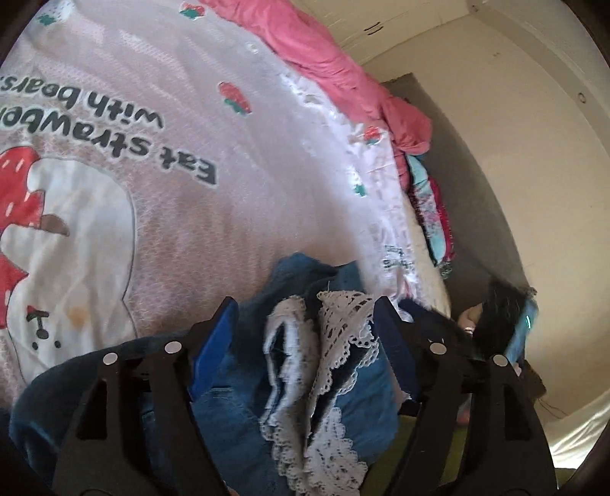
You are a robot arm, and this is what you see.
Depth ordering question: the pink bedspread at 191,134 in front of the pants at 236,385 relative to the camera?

No

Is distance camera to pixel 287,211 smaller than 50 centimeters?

Yes

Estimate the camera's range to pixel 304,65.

I'd say 57.0 centimeters.

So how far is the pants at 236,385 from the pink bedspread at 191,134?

Best guess: 19.4 centimeters.

